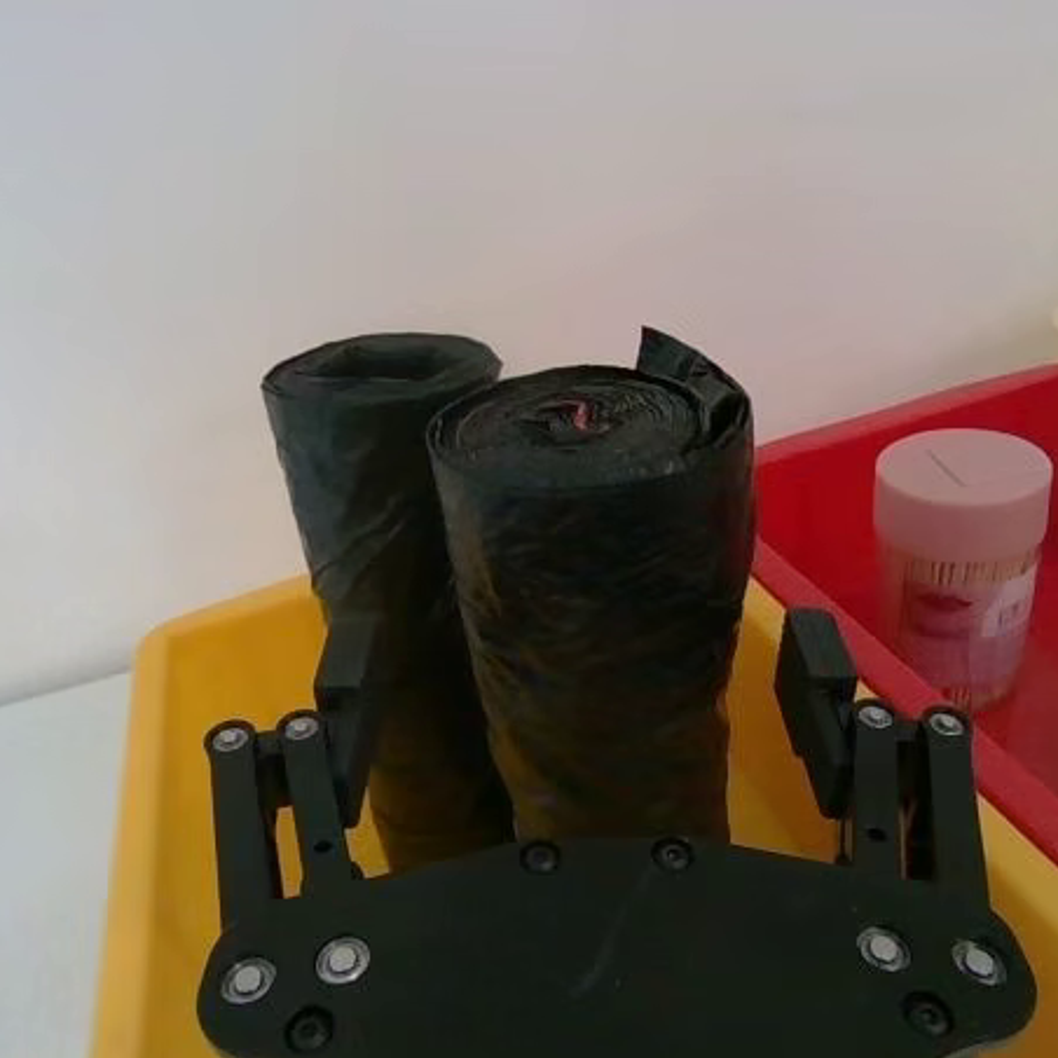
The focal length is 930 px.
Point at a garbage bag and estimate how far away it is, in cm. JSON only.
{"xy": [352, 403], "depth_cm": 17.5}
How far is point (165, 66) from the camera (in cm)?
28.4
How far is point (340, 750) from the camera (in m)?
0.153
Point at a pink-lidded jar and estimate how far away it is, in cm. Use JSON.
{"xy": [960, 492], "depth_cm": 27.2}
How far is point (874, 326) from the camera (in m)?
0.435
